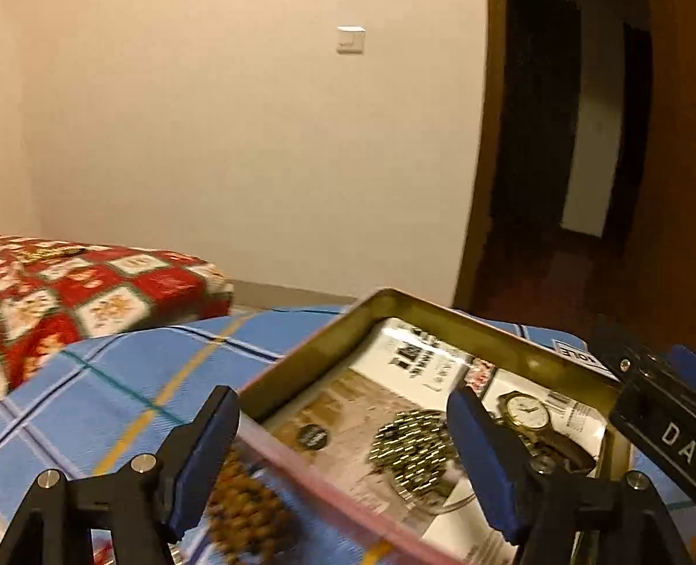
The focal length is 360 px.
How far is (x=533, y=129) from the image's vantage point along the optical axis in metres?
2.23

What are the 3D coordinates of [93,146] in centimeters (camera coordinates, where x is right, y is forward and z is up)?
(-116.3, 125.1, 64.5)

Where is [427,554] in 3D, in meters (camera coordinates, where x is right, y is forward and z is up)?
(0.030, 0.101, -0.100)

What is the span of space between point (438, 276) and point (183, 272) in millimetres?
992

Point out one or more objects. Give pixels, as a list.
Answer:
- brown wooden bead bracelet (248, 516)

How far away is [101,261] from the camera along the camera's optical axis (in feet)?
1.43

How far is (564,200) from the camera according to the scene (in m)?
2.44

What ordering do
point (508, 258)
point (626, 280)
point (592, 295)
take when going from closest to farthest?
1. point (626, 280)
2. point (592, 295)
3. point (508, 258)

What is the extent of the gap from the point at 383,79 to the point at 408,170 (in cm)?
31.7

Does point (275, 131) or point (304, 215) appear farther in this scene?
point (304, 215)

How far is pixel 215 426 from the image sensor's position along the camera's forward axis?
0.09m

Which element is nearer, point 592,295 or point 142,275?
point 142,275

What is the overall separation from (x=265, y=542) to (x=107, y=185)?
67.47 inches

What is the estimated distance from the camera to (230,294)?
1.683ft

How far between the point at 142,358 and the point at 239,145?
3.671ft

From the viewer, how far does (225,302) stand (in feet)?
1.65

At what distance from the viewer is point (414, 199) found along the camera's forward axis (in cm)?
116.6

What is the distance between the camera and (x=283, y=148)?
1158 mm
